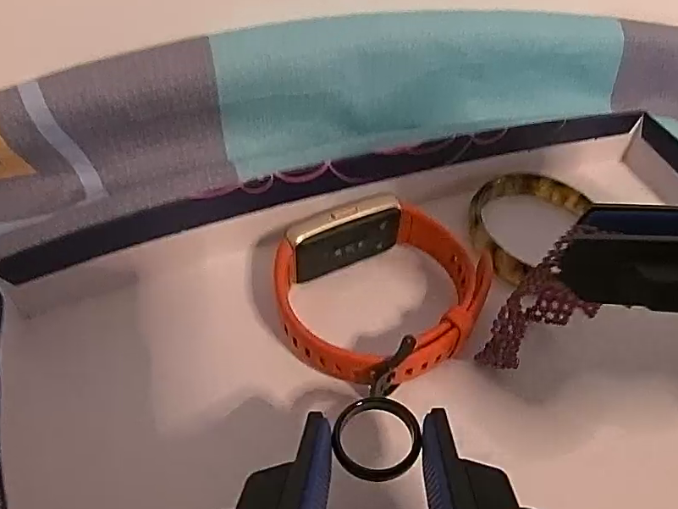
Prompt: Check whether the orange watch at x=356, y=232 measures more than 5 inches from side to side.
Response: nope

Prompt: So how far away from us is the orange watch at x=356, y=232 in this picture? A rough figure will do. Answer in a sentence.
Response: The orange watch at x=356, y=232 appears at a camera distance of 7 inches.

